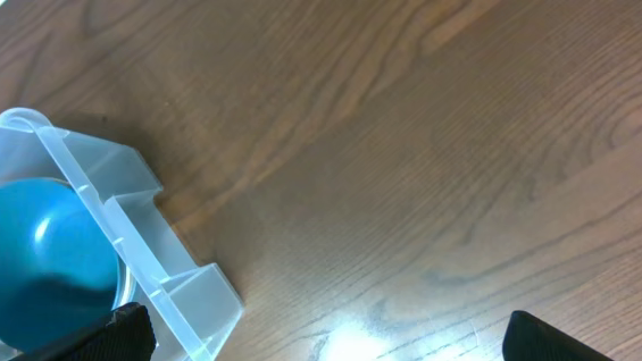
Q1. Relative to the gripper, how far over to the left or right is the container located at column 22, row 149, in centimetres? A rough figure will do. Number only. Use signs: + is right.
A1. -27

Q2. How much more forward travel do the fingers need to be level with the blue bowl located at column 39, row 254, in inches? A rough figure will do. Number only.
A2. 11

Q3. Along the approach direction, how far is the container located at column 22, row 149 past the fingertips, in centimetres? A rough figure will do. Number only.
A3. 24

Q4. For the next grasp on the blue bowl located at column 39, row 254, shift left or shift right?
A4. left

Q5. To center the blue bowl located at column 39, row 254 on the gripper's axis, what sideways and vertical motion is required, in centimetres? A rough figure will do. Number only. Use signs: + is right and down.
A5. -32, 15

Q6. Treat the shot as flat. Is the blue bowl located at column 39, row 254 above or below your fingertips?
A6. above

